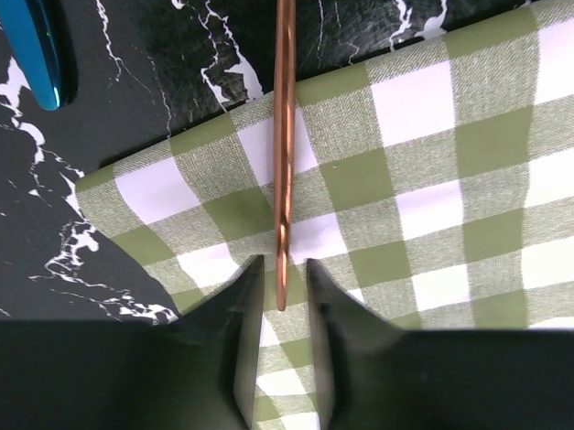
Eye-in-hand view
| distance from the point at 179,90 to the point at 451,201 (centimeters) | 11.6 |
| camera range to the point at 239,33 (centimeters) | 12.3 |
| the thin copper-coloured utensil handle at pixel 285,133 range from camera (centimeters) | 12.6 |
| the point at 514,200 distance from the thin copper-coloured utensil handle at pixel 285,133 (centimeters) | 9.8 |
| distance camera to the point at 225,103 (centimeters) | 13.5 |
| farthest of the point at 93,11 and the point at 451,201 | point at 451,201 |
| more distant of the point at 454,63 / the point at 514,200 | point at 514,200 |
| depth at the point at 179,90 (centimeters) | 13.3 |
